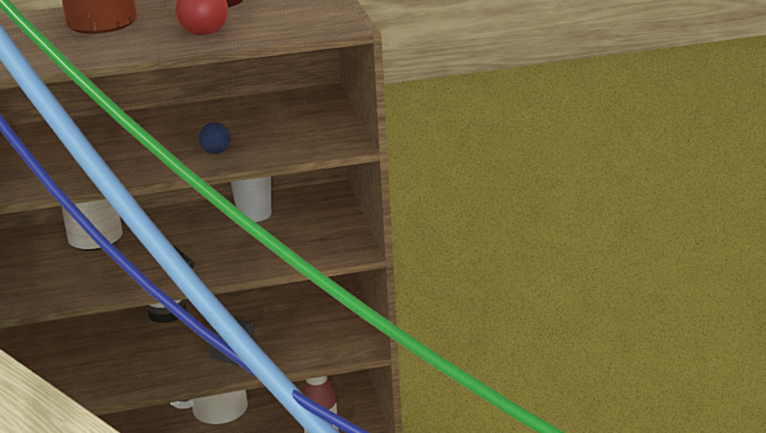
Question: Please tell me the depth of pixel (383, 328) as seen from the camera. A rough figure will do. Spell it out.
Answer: thirty centimetres

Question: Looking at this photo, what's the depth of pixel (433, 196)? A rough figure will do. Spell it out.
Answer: two hundred seventy-six centimetres

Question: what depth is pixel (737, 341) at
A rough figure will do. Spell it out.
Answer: two hundred seventeen centimetres

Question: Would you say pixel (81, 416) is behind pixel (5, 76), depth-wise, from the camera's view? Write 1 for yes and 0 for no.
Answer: 0

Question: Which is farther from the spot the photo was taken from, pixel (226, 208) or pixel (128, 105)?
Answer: pixel (128, 105)

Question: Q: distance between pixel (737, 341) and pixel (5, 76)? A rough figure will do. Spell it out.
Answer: one hundred forty-two centimetres

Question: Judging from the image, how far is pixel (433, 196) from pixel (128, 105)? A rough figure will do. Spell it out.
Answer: one hundred twenty-one centimetres

